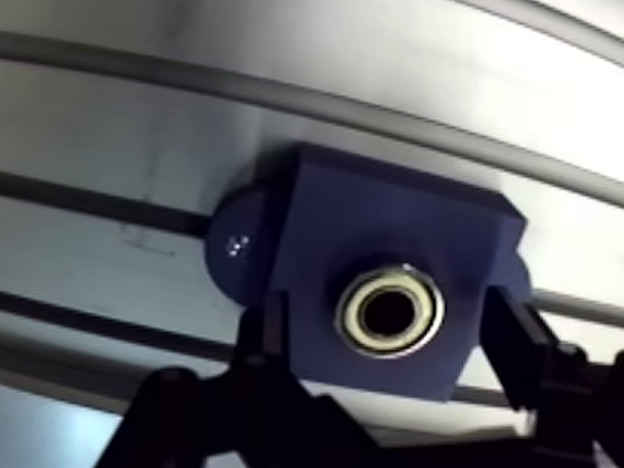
### How far away from the viewer does the surface at x=482, y=5 sit in inches?
That's 7.0 in.

### Next: the surface at x=387, y=407 or the surface at x=404, y=92, which is closer to the camera?
The surface at x=404, y=92 sits closer.

### Estimate the distance between the camera and the surface at x=407, y=161. In inches, please.
About 7.6 in.

### The surface at x=490, y=214 and the surface at x=68, y=315: which of them is farther from the lens?
I think the surface at x=68, y=315.

### Work out how far the surface at x=243, y=52 is from the camera's viewpoint. In inches, please.
Roughly 6.9 in.

